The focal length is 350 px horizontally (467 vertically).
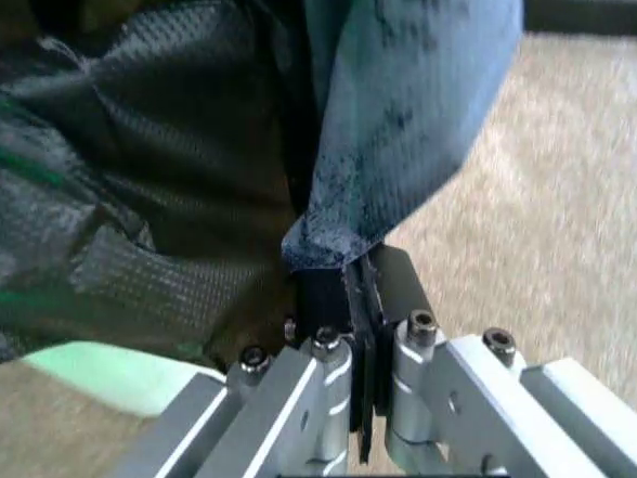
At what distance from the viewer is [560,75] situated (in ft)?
1.800

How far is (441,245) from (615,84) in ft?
1.293

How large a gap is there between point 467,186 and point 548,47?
287mm

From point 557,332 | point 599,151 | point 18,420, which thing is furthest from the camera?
point 599,151

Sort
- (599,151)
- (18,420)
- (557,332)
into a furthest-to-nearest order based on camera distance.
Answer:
(599,151) → (557,332) → (18,420)

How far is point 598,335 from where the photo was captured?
37.8 cm

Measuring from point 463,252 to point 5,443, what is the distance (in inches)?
17.73

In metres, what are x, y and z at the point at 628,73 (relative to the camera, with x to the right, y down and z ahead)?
(0.486, -0.195, 0.569)

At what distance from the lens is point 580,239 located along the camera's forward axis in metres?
0.429

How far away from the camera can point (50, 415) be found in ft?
0.916

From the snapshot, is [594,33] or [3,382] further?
[594,33]

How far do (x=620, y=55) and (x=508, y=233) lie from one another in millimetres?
377

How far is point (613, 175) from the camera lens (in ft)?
1.561

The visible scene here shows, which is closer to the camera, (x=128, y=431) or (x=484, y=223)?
(x=128, y=431)

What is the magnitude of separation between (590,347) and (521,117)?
250 millimetres

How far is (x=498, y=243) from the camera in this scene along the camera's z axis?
41.6 centimetres

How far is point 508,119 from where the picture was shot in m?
0.498

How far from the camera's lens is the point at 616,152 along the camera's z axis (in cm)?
49.4

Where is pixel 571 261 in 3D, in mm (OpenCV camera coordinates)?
(291, 20, 414)

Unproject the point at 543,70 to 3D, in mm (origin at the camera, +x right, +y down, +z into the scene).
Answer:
(343, -193, 548)

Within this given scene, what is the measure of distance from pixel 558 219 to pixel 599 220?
5.3 cm

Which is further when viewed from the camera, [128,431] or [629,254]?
[629,254]

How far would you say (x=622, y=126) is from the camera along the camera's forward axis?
1.696 feet
